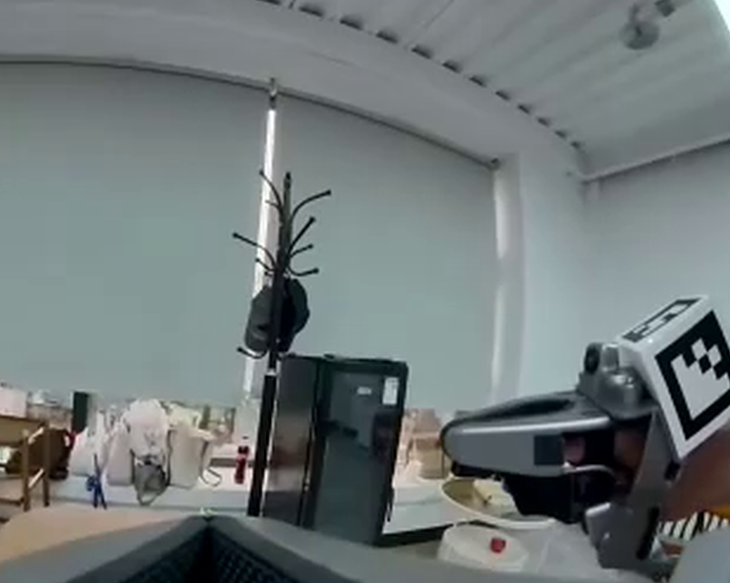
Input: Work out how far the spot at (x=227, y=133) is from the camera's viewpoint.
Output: It's about 1.9 meters away.
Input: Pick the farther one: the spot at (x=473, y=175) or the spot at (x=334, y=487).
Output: The farther one is the spot at (x=473, y=175).
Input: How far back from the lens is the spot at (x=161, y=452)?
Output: Somewhere near 1.3 meters.
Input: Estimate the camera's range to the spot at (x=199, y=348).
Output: Its depth is about 1.6 meters.
